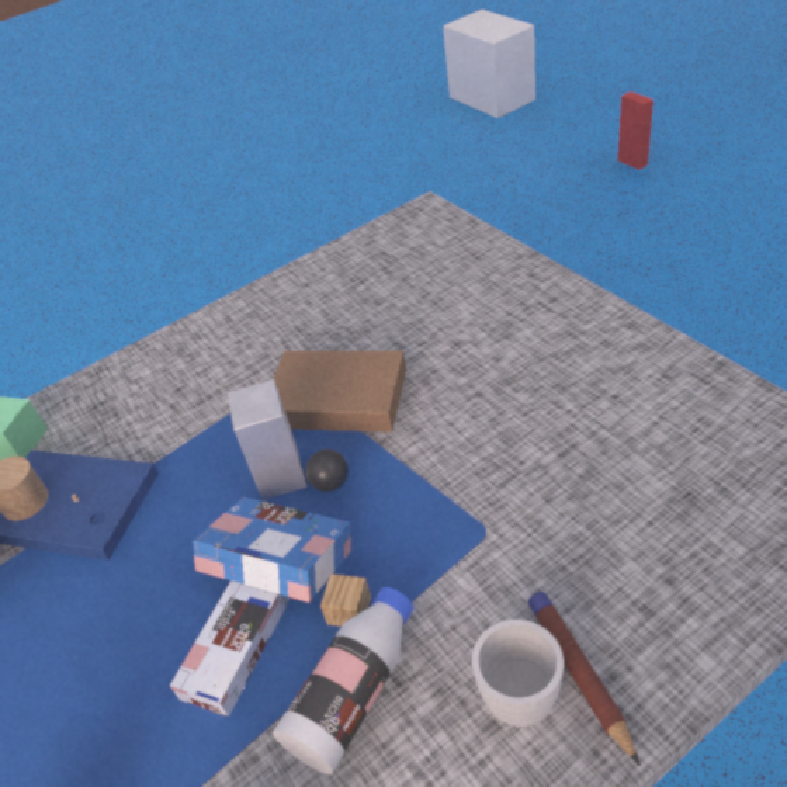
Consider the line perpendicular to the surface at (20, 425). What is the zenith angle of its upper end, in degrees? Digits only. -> 89
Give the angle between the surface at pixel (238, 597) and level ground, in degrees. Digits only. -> 0
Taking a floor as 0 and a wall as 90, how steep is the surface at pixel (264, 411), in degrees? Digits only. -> 1
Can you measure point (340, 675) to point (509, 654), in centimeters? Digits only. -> 12.8
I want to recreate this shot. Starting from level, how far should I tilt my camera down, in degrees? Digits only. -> 44
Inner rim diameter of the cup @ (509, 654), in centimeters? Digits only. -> 5.4
